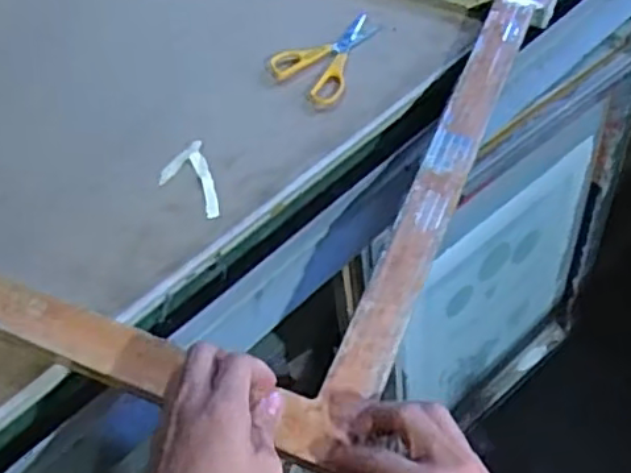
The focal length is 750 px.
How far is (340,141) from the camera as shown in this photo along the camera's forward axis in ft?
2.190

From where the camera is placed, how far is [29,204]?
0.639m

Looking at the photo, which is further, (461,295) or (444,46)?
(461,295)

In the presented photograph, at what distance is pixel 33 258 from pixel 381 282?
0.271m

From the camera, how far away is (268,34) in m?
0.751

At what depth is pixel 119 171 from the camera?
668mm

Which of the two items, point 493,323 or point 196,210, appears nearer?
point 196,210

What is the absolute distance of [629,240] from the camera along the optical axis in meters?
1.545

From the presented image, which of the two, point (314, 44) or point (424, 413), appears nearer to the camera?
point (424, 413)

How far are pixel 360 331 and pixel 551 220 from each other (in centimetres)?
70.2

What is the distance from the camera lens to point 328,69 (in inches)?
28.20

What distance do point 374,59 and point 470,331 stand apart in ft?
1.964

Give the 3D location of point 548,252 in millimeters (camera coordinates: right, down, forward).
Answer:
(386, 26, 1233)

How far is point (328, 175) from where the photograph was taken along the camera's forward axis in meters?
0.665

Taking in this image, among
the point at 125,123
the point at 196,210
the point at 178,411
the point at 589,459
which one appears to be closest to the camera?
the point at 178,411

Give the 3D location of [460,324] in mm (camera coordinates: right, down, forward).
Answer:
(222, 135, 1148)

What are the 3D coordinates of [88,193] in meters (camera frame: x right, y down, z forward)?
(-0.192, -0.037, 0.653)

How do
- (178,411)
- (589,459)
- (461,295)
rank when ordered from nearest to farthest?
1. (178,411)
2. (461,295)
3. (589,459)

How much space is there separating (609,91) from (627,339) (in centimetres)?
69.3

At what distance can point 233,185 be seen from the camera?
648mm

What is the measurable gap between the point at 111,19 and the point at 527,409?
1069mm

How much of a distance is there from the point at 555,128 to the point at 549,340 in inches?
25.29

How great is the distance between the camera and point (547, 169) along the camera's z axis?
102.7cm
